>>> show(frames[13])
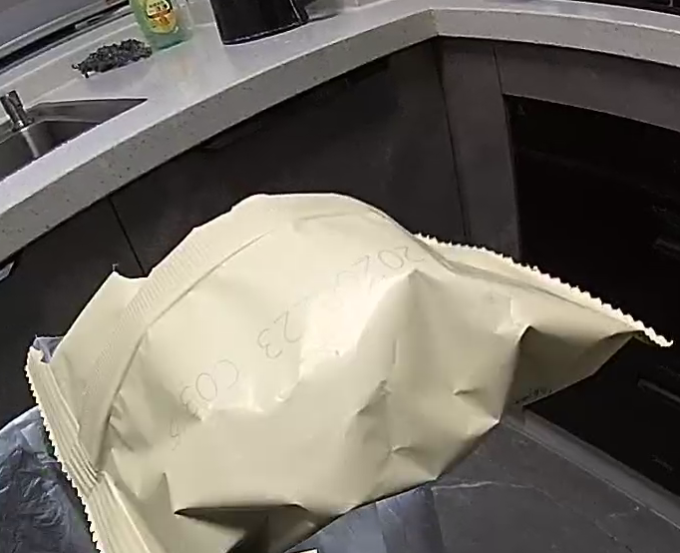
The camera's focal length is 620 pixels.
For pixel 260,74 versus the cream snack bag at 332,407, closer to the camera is the cream snack bag at 332,407.
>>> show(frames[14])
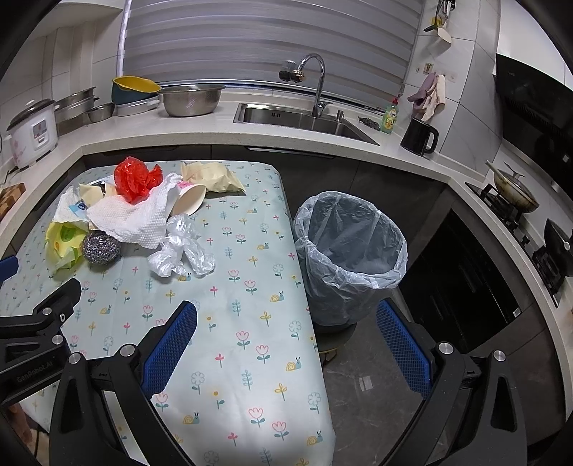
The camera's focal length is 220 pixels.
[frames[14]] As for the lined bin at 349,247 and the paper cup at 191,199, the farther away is the lined bin.
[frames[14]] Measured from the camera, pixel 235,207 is 42.9 centimetres away.
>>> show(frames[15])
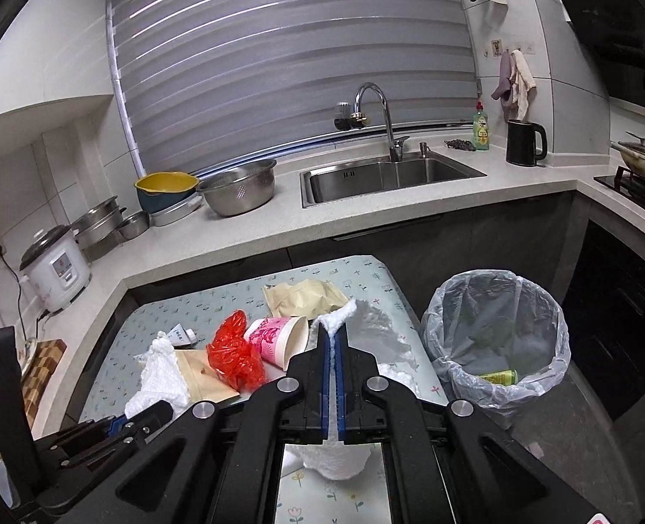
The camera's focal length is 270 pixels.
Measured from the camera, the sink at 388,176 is 104.0 centimetres away.
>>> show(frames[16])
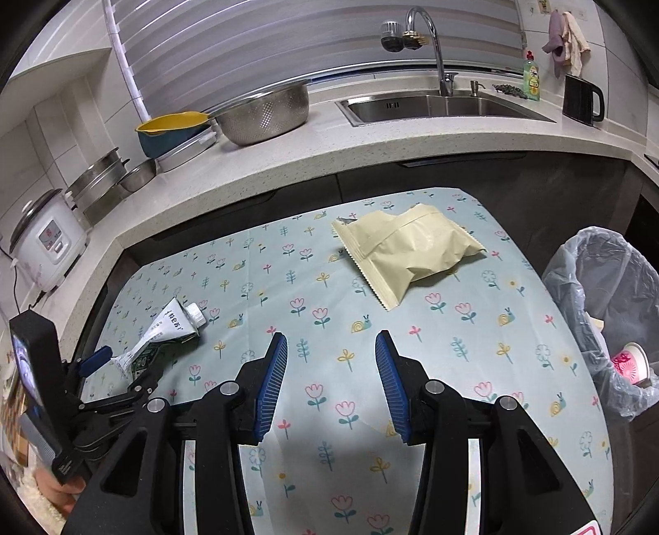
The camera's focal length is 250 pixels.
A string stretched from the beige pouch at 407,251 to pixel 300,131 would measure 43.5 centimetres.
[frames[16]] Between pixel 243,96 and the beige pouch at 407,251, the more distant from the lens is pixel 243,96.
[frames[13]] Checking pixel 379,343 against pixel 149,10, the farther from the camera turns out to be pixel 149,10.
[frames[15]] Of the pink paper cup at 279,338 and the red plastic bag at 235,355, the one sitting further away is the pink paper cup.
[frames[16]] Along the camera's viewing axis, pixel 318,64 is 68.2 centimetres out.
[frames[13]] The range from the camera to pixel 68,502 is 31.9 centimetres.
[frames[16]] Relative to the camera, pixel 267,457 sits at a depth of 16.2 centimetres.
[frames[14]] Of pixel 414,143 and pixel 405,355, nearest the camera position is pixel 405,355.
